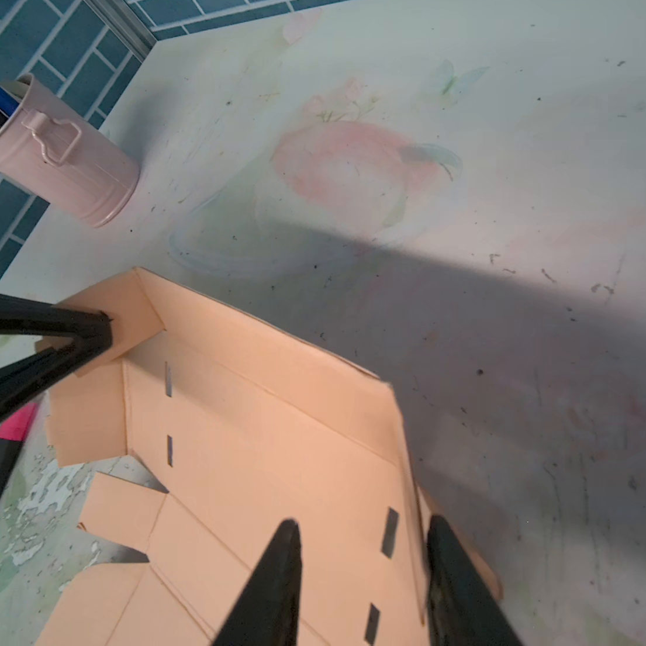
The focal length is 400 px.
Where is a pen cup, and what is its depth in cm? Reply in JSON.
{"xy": [48, 147], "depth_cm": 38.5}
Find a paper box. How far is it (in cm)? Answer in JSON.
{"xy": [262, 428], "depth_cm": 17.5}
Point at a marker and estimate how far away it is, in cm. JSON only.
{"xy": [4, 449], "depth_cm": 34.1}
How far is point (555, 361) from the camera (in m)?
0.194
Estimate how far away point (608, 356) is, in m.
0.186
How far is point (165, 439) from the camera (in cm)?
22.6
